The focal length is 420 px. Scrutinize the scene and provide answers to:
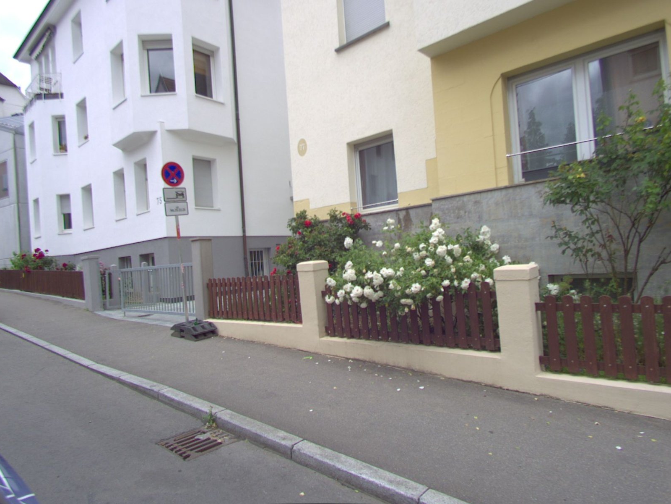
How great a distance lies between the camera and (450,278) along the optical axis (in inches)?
169

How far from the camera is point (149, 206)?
42.6ft

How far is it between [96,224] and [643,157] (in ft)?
52.3

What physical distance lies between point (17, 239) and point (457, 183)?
25582 millimetres

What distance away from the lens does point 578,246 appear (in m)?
5.10

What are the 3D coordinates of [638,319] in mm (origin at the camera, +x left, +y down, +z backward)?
(-2877, 621, -4052)

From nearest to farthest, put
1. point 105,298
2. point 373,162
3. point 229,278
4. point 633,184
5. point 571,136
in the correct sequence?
point 633,184 → point 571,136 → point 229,278 → point 373,162 → point 105,298

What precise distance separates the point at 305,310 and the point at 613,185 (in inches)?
211

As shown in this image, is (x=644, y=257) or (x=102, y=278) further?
(x=102, y=278)

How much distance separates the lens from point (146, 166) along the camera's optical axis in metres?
13.1

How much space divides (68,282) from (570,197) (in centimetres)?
1283

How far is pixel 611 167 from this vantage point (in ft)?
13.2

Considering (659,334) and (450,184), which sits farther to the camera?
(450,184)

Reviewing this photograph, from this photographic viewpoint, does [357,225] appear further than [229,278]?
Yes

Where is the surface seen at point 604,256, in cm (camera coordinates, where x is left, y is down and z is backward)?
(-303, 5, -479)

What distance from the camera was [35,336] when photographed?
7650mm

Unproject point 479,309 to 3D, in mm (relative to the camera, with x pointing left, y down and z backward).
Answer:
(-1729, 671, -5078)

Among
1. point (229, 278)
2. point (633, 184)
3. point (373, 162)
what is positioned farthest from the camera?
point (373, 162)

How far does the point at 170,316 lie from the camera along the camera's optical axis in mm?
9213

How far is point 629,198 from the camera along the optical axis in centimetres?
481

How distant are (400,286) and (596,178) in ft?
6.87

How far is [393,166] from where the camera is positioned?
8.15 meters

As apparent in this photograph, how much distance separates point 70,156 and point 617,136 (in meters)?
18.4
